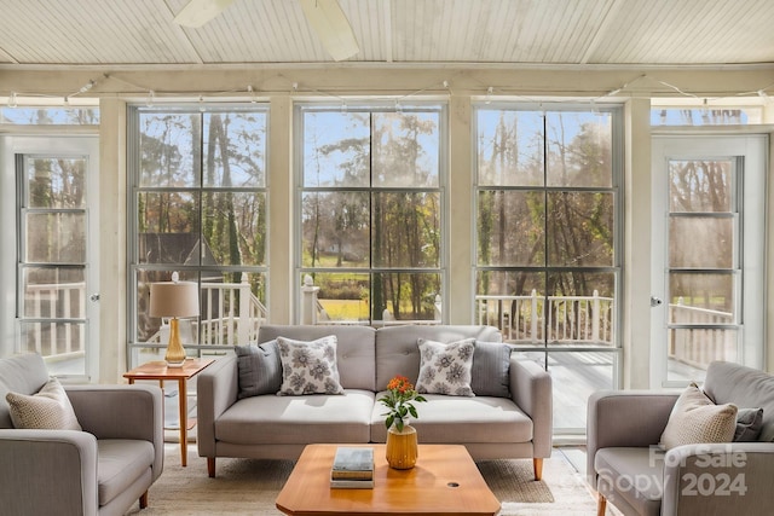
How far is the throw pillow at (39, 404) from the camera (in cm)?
245.3
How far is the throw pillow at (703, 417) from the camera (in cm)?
233.0
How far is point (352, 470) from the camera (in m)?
2.29
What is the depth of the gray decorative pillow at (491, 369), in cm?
352.1
